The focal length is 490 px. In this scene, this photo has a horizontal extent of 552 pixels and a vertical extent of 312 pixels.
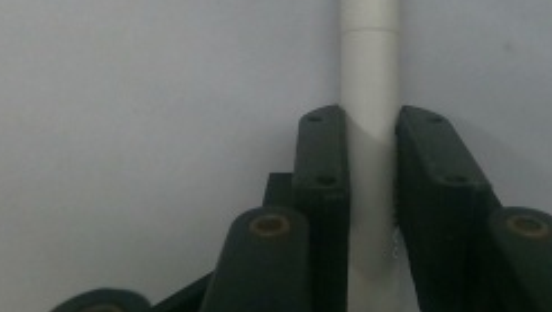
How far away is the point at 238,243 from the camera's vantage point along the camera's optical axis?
6.4 centimetres

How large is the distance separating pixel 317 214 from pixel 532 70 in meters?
0.073

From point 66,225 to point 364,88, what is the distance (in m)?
0.071

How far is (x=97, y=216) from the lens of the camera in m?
0.111

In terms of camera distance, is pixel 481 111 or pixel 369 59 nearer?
pixel 369 59

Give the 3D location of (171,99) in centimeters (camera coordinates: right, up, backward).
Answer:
(-2.3, 1.3, -11.0)

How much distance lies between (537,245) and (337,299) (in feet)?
0.096

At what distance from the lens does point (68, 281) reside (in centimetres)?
11.1

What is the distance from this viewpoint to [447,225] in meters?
0.068

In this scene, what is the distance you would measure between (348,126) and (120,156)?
0.173 ft

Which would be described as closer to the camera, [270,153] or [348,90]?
[348,90]

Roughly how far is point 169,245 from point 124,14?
0.052 metres

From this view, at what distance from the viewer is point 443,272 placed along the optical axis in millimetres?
71

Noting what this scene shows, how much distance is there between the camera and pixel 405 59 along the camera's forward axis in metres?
0.109

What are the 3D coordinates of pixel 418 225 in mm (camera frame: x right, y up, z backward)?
(22, -11, -74)

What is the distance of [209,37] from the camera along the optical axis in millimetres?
110

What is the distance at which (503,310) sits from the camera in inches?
2.42

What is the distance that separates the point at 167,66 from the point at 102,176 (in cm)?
2.8

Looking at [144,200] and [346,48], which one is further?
[144,200]

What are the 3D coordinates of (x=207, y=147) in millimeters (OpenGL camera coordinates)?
(-15, 2, -110)

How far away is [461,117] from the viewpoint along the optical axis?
0.109 m
